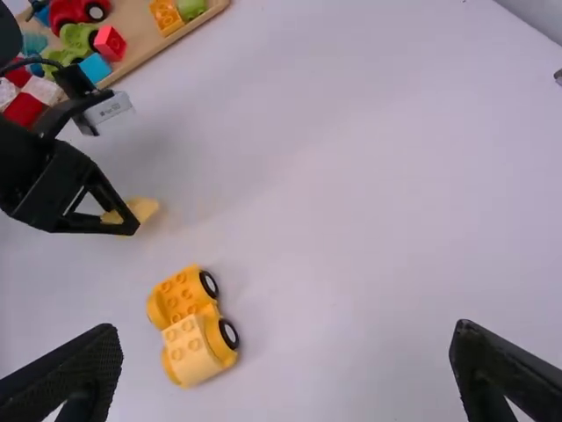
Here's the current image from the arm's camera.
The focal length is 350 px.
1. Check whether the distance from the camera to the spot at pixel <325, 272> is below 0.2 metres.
no
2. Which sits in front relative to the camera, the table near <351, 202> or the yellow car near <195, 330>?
the yellow car
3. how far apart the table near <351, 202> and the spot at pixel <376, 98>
roughly 0.117 metres
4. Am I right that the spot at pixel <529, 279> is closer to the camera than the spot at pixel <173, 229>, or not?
yes
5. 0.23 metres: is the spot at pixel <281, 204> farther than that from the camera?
yes
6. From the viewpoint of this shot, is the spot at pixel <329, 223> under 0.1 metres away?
no
